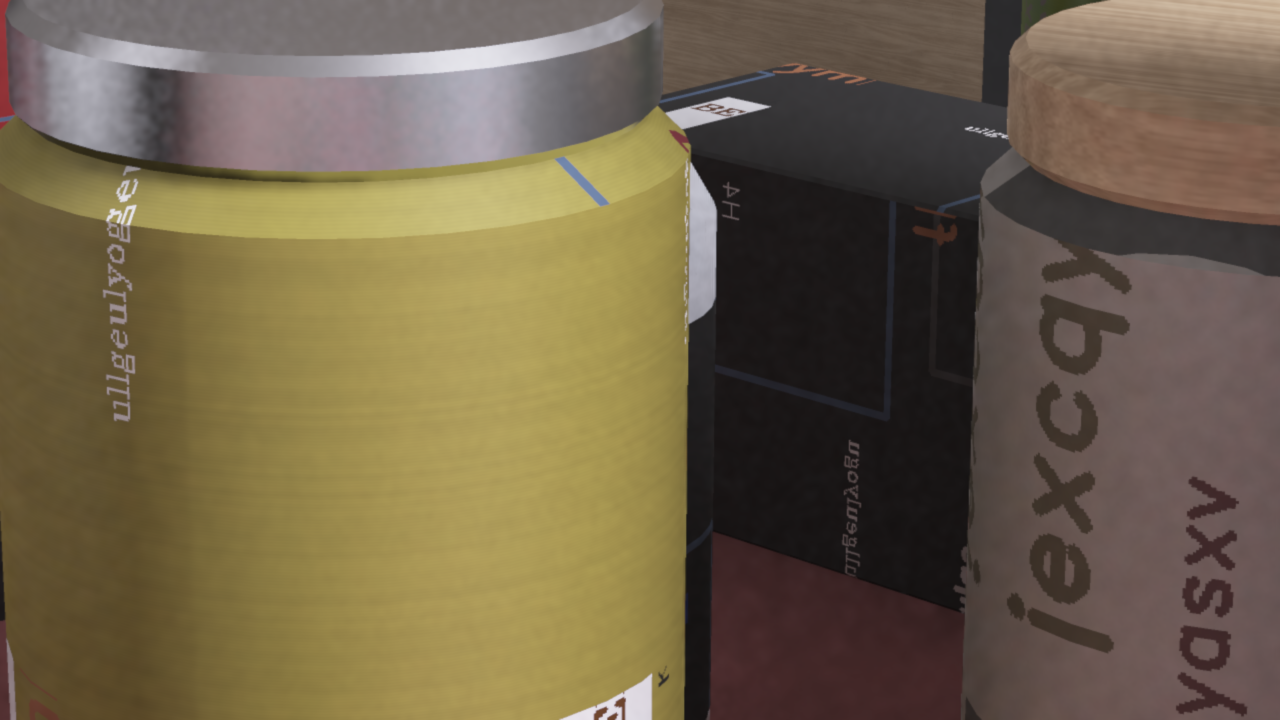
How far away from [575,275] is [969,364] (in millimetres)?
227

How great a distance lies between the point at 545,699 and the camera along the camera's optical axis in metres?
0.437

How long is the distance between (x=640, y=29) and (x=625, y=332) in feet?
0.119

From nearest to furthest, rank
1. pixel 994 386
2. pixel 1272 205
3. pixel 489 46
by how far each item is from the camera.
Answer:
pixel 489 46 → pixel 1272 205 → pixel 994 386

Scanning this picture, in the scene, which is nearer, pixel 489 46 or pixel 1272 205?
pixel 489 46

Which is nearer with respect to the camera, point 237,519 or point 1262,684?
point 237,519

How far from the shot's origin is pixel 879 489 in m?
0.663

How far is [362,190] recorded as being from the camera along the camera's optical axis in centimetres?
41.4

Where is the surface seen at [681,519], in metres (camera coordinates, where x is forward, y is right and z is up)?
(0.459, 0.005, -0.020)

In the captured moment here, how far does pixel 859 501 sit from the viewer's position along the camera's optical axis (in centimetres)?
66.7

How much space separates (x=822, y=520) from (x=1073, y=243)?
0.739 ft

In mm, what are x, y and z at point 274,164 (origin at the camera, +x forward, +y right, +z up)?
(412, -42, 22)

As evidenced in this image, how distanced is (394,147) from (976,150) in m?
0.281

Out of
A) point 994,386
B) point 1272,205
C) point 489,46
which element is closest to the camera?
point 489,46

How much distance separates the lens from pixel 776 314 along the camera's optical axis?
671 millimetres

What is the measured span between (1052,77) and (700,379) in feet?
0.351

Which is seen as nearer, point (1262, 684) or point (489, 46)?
point (489, 46)

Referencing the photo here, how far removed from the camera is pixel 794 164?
0.667 m

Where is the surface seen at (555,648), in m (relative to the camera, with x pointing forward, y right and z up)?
(0.436, -0.010, -0.035)

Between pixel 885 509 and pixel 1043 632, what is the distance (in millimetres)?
191

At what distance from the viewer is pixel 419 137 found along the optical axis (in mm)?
412

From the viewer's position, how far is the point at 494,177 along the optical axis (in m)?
0.419

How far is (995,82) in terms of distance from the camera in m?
3.047
